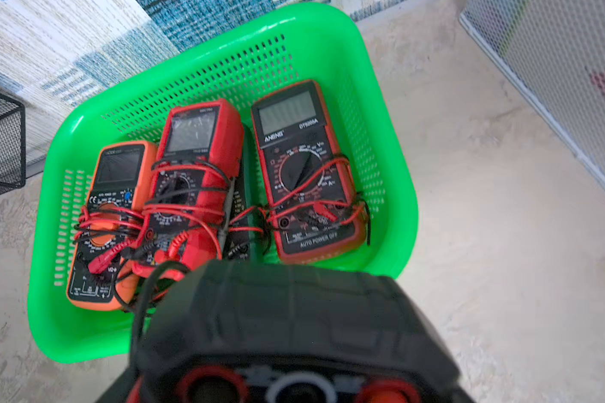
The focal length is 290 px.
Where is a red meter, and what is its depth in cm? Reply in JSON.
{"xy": [318, 217], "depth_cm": 27.8}
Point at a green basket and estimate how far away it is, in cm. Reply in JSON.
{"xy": [303, 41], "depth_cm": 30.4}
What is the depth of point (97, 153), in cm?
38.0
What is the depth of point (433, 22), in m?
0.343
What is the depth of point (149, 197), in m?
0.295
